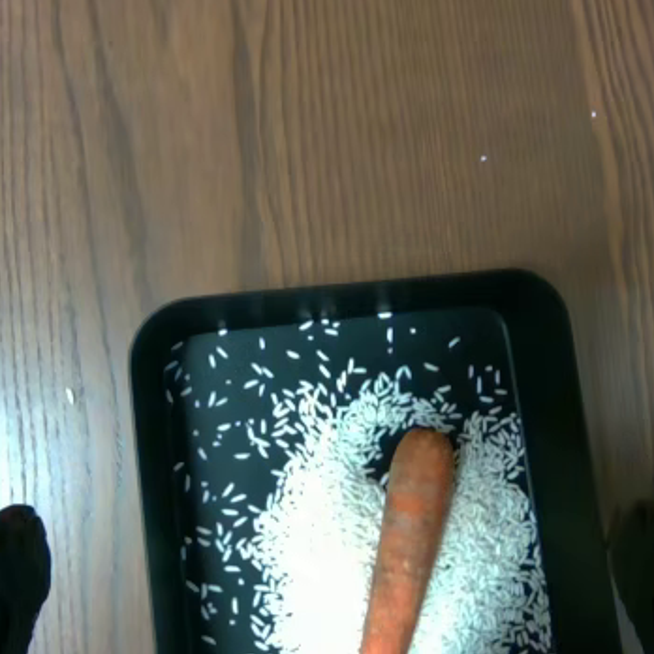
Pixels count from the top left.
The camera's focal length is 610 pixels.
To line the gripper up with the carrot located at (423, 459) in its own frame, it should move 4.3 cm to the right and 9.8 cm down.
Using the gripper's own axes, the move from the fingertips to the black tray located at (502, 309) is 8.7 cm to the right, 5.4 cm down and 20.0 cm forward.
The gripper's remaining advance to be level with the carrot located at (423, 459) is 14.0 cm.
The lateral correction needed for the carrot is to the right.
